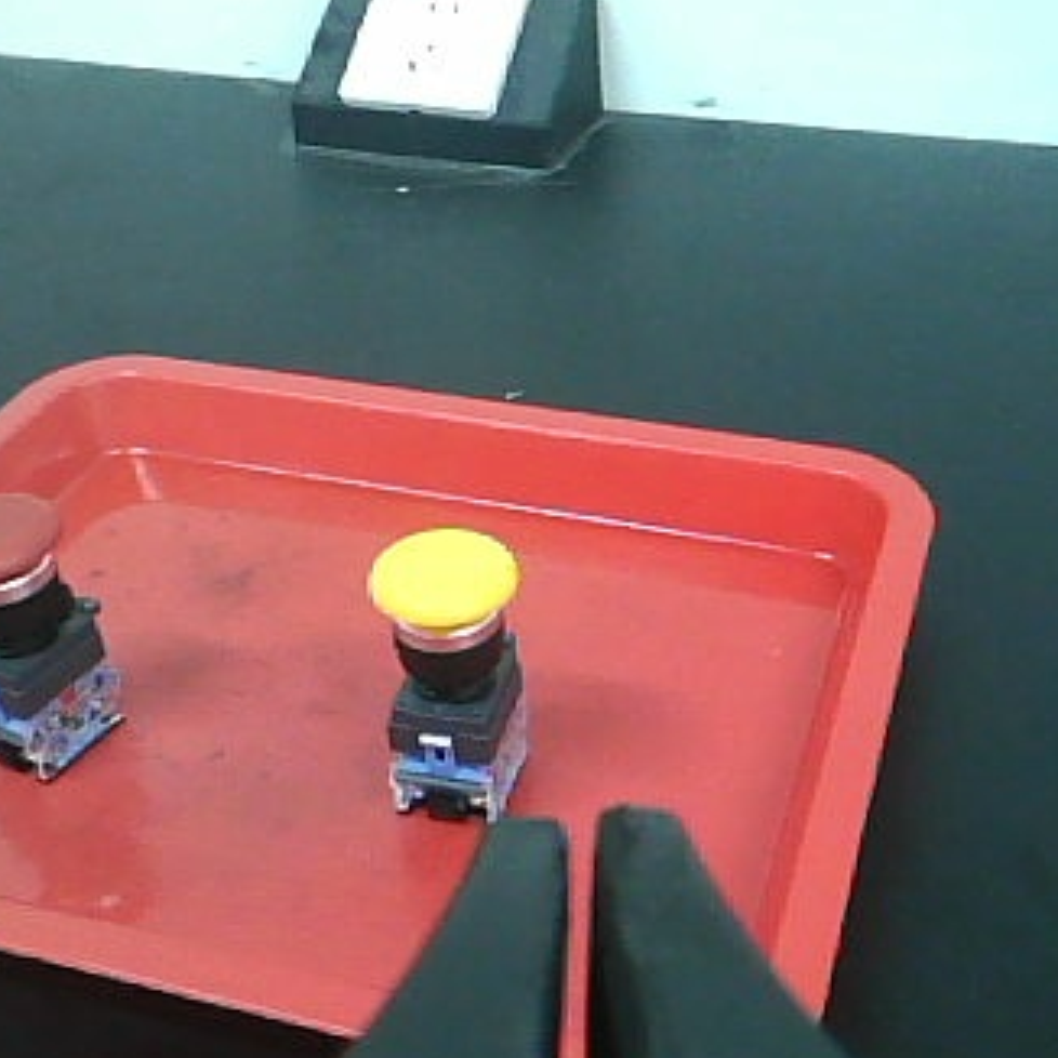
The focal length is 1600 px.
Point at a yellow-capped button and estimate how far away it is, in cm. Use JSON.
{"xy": [436, 582], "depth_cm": 41.2}
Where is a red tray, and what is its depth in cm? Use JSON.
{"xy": [718, 598], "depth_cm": 52.5}
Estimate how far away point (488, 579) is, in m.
0.41
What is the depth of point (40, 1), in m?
0.97
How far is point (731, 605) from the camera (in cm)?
52.2
